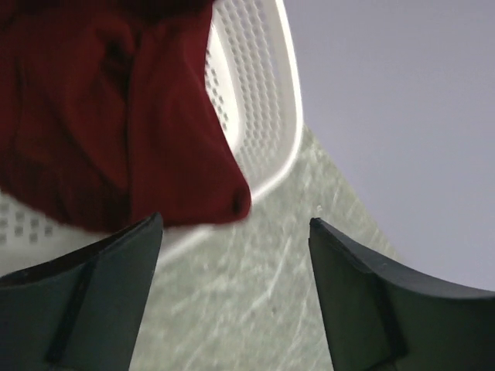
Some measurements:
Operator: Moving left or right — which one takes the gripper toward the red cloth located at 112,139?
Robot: left
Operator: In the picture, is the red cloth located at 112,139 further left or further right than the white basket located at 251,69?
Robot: left
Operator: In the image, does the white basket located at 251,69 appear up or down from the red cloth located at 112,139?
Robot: up
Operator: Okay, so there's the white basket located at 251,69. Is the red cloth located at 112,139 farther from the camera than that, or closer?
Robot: closer
